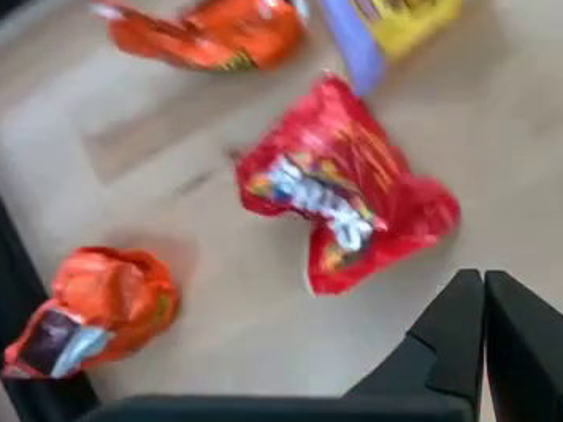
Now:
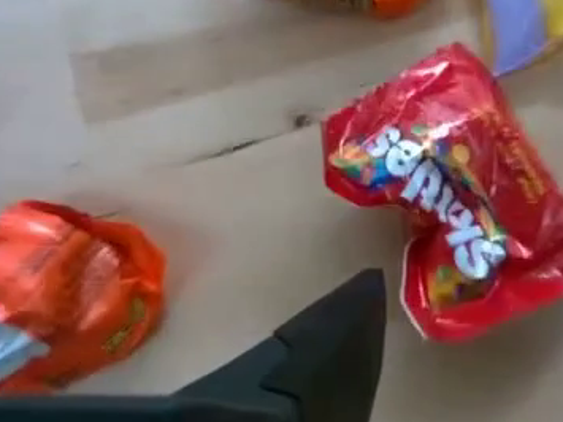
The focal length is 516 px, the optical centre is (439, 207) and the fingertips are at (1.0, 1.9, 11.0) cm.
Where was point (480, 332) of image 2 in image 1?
[364, 281]
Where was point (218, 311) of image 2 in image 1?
[212, 292]
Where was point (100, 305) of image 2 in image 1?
[139, 301]
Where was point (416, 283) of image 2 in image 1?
[317, 260]
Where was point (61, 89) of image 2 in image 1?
[79, 165]
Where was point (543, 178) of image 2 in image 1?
[395, 168]
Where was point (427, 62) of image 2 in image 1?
[304, 99]
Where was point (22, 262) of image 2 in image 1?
[87, 287]
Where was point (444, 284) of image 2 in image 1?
[334, 257]
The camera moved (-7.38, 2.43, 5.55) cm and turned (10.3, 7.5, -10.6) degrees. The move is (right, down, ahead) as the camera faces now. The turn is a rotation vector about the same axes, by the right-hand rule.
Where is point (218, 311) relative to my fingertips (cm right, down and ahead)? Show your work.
Match in image 1: (212, 292)
Lens distortion: small
Without the rotation = (212, 292) rotated by (-10.3, -7.5, 10.6) degrees = (92, 345)
Shift in x = 92 - 218 = -126 px
Pixels from centre = 92 - 439 = -347 px
Depth = (focal length * move right - pixels from centre * move ahead) / shift = (516 * (-7.38) - (-347) * 5.55) / (-126) = (-3808.08 - (-1925.85)) / (-126) = -1882.23 / (-126) = 14.9 cm
Right of the camera = (x - centre x) * depth / focal length = (218 - 439) * 14.9 / 516 = -6.4 cm
Down from the camera = (y - centre y) * depth / focal length = (311 - 207) * 14.9 / 516 = 3.0 cm
Offset = (right, down, depth) - fingertips = (-6.4, 3.0, 14.9) - (1.0, 1.9, 11.0) = (-7.4, 1.1, 3.9) cm
If I closed now, would that point be between the fingertips? no
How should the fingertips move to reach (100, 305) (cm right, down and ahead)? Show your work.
Match in image 1: (139, 301)
Lens distortion: small
Without the rotation = (139, 301) rotated by (-10.3, -7.5, 10.6) degrees = (1, 342)
Shift in x = 1 - 100 = -99 px
Pixels from centre = 1 - 439 = -438 px
Depth = (focal length * move right - pixels from centre * move ahead) / shift = (516 * (-7.38) - (-438) * 5.55) / (-99) = (-3808.08 - (-2430.9)) / (-99) = -1377.18 / (-99) = 13.9 cm
Right of the camera = (x - centre x) * depth / focal length = (100 - 439) * 13.9 / 516 = -9.1 cm
Down from the camera = (y - centre y) * depth / focal length = (305 - 207) * 13.9 / 516 = 2.6 cm
Offset = (right, down, depth) - fingertips = (-9.1, 2.6, 13.9) - (1.0, 1.9, 11.0) = (-10.1, 0.7, 2.9) cm
If I closed now, would that point be between the fingertips? no
